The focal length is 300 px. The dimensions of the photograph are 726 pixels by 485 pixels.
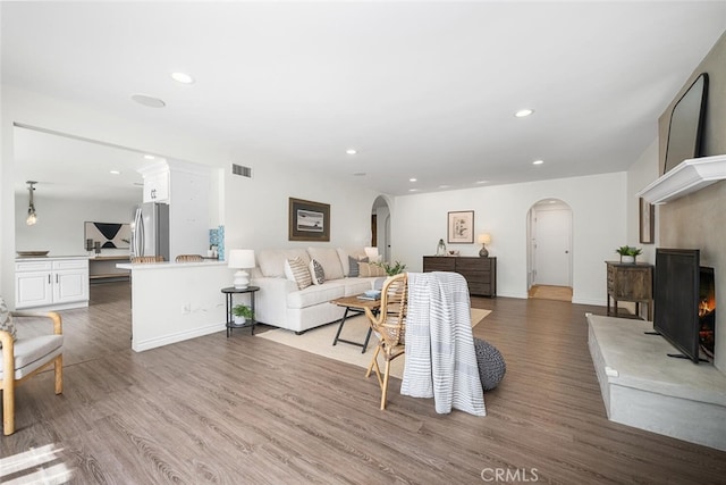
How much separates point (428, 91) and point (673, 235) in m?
2.56

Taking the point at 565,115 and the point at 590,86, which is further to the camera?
the point at 565,115

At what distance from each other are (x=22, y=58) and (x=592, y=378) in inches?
195

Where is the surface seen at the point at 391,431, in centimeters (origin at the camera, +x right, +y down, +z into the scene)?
(18, 115, 186)

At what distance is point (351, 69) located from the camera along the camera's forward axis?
222cm

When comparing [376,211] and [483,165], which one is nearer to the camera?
[483,165]

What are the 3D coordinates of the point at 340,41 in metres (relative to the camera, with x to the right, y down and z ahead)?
(-0.14, -1.26, 1.90)

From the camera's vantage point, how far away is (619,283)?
4082 millimetres

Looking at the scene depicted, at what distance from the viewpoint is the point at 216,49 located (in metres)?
1.98

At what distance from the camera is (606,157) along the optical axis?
4520 millimetres

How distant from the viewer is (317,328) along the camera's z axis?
162 inches

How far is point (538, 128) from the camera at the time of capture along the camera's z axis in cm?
337

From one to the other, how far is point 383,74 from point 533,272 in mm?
7986

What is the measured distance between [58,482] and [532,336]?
4217 mm

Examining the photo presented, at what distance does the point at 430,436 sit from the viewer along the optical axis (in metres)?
1.80

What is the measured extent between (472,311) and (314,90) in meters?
4.20

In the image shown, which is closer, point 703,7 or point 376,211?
point 703,7

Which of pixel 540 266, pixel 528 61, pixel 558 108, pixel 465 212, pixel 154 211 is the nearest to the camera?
pixel 528 61

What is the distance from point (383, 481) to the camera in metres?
1.47

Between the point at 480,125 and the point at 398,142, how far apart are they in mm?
1013

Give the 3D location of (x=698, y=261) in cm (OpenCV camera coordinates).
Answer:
(210, 12, 190)

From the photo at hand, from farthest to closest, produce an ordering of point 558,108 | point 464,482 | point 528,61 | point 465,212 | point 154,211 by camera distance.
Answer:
point 465,212 > point 154,211 > point 558,108 > point 528,61 > point 464,482

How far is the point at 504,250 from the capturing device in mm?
6711
